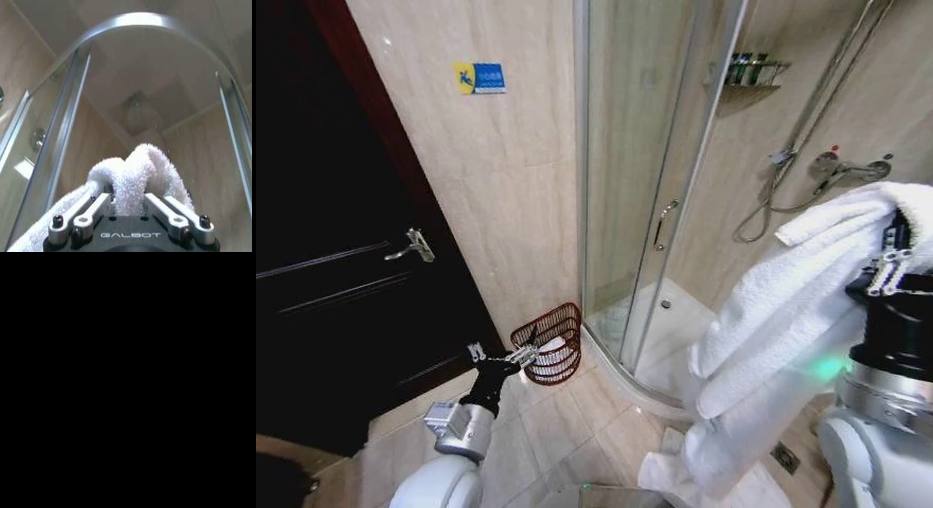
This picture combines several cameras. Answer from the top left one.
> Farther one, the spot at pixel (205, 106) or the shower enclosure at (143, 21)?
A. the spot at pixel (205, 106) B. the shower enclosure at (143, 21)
A.
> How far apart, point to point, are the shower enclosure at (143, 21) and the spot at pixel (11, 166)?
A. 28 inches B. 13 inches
A.
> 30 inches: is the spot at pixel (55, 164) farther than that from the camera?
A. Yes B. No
B.
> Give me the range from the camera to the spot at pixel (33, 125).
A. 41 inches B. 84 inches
A.
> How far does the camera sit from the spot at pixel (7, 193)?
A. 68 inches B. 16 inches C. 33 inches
C.
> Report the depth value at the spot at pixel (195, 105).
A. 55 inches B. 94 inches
A.
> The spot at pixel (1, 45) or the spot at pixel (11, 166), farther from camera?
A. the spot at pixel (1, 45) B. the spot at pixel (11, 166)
A.
